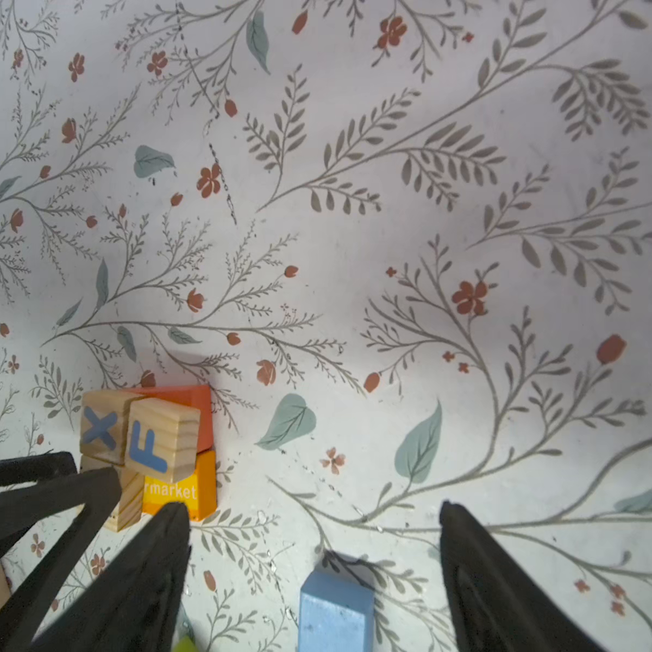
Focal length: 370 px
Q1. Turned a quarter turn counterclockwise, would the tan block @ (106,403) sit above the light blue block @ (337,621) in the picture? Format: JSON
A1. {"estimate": "no"}

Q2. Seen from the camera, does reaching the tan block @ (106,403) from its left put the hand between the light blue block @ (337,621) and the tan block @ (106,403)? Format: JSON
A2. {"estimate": "no"}

